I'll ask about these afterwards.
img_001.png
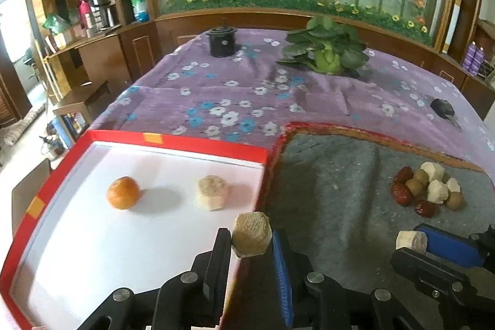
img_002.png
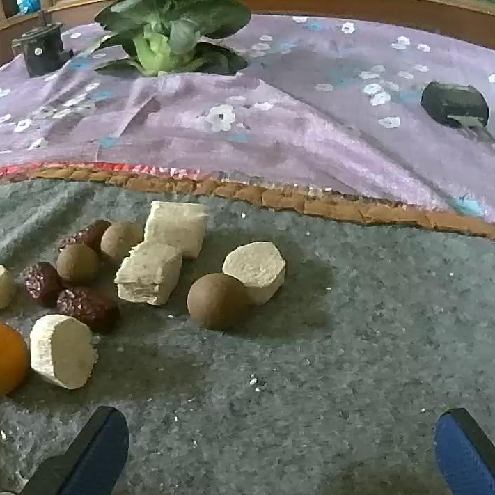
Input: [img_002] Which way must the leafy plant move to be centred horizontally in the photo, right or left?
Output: right
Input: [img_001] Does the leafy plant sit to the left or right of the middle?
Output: right
